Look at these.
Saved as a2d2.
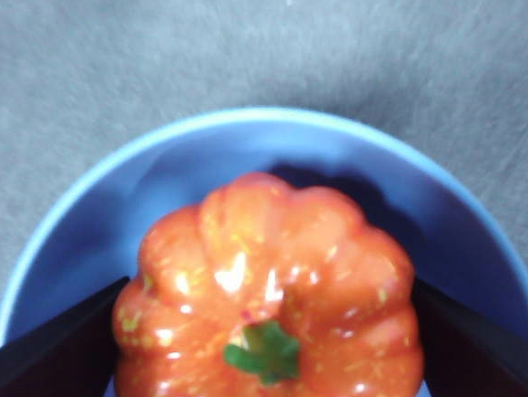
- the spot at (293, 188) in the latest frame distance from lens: 10.8 cm
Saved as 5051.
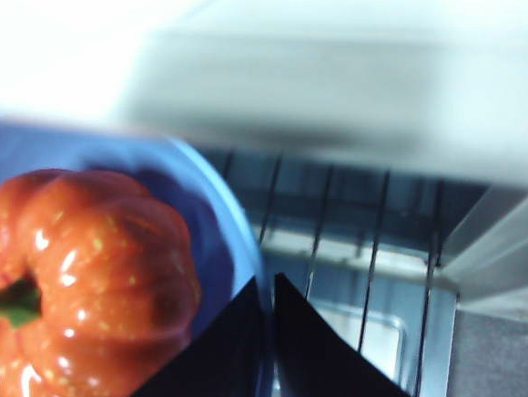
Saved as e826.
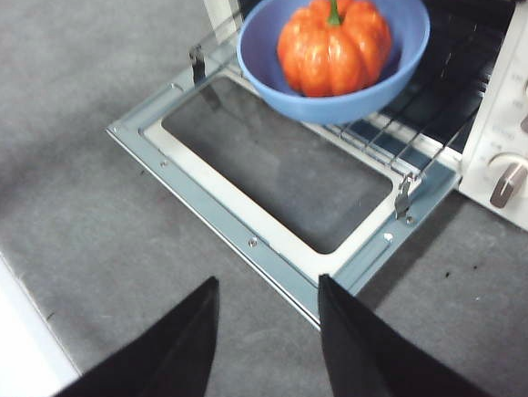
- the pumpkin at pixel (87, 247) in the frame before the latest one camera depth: 9.9 cm
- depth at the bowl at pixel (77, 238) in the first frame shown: 11.5 cm
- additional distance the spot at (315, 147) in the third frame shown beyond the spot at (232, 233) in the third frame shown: 8.5 cm
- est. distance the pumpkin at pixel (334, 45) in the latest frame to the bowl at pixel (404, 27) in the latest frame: 5.5 cm
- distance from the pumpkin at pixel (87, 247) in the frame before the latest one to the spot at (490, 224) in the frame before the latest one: 10.9 cm
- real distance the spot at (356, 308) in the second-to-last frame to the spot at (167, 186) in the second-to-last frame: 10.6 cm
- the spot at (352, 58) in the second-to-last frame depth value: 7.2 cm
